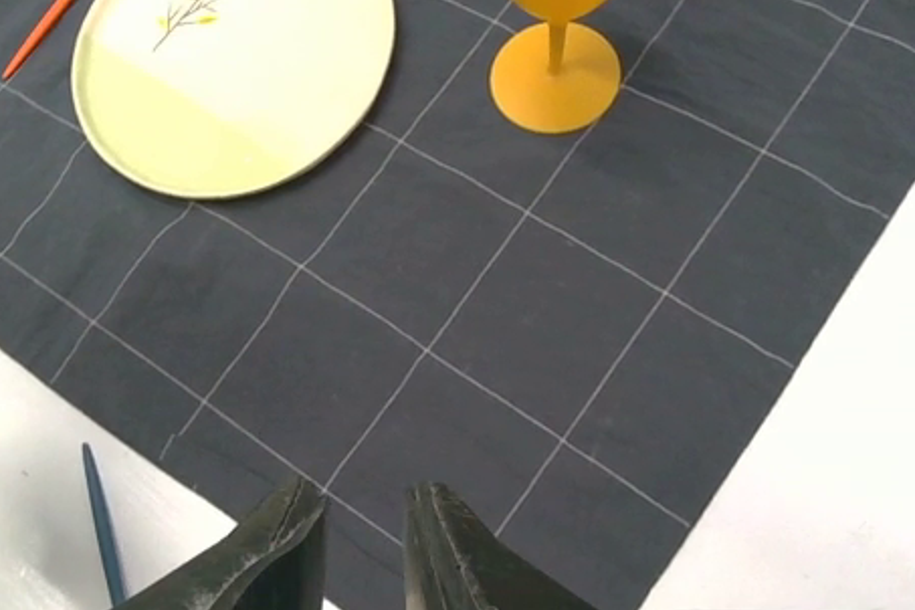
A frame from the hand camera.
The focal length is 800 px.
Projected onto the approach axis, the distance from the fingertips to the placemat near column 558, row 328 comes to 21.9 centimeters.
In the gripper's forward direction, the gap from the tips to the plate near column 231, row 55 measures 40.2 centimeters.
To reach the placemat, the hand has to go right.
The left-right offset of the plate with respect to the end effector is 9.1 centimeters left.
